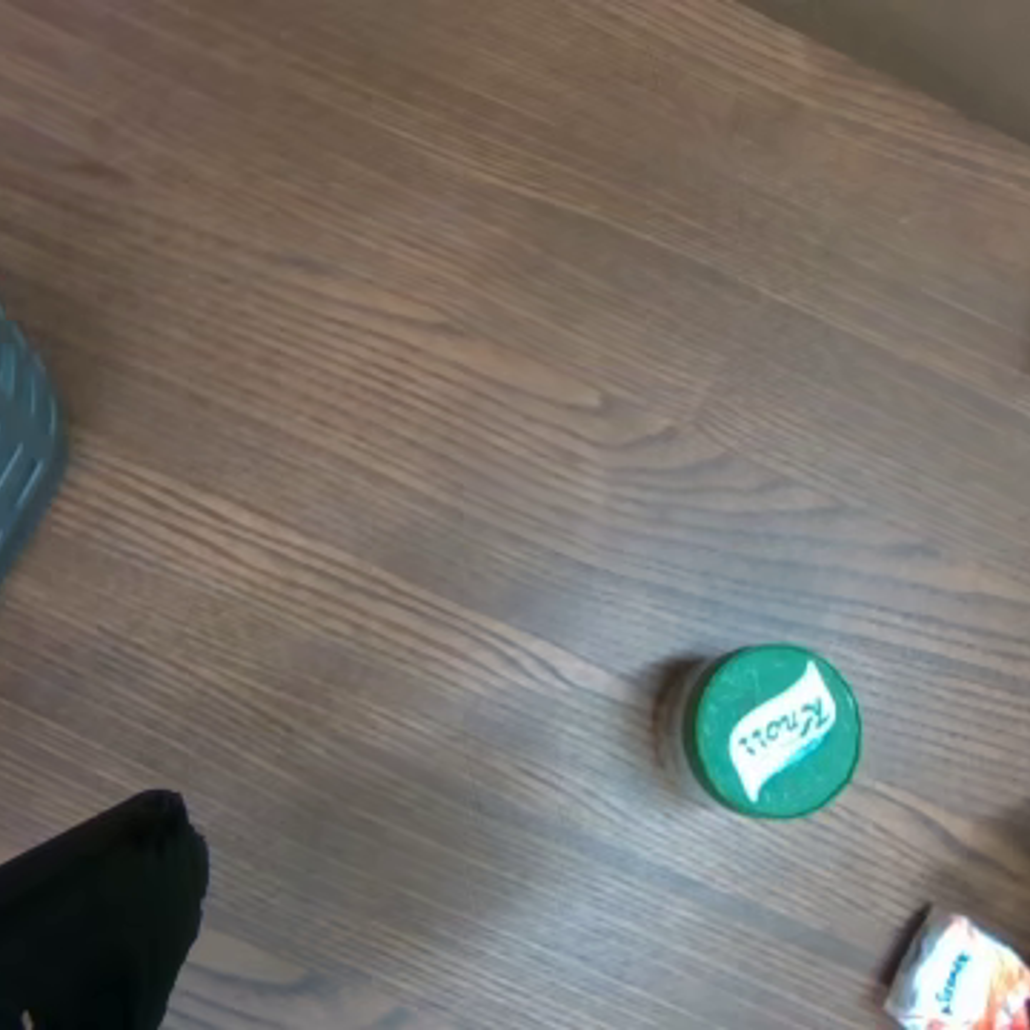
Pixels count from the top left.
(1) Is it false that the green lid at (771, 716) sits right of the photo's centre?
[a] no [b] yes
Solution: [a]
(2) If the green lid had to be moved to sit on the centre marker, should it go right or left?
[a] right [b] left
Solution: [b]
